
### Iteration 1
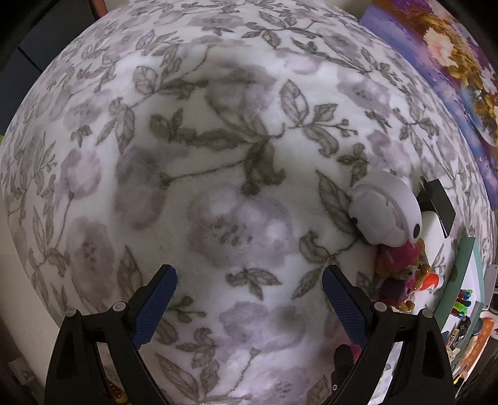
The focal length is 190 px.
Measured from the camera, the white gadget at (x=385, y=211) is 0.11 m away.
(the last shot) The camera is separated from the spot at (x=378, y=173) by 0.11 m.

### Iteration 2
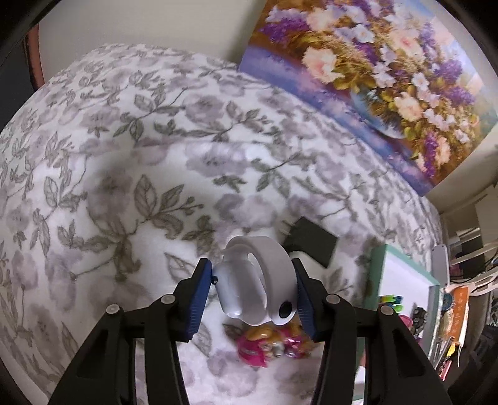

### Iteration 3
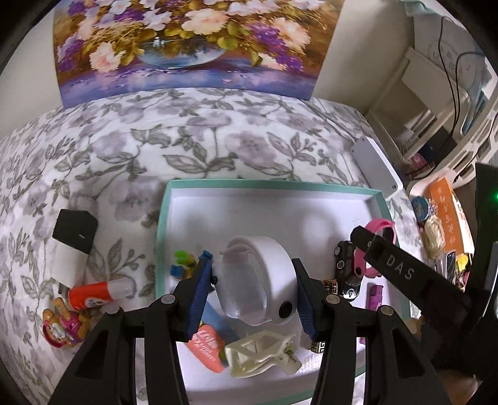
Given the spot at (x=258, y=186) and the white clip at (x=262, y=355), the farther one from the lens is the spot at (x=258, y=186).
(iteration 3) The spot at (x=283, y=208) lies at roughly 0.22 m from the camera.
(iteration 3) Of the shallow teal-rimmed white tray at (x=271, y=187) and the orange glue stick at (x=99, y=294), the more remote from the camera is the shallow teal-rimmed white tray.
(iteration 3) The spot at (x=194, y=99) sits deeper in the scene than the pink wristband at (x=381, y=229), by 0.14 m.
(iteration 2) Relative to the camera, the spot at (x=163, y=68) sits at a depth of 0.27 m.
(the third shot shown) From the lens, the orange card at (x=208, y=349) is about 0.13 m away.
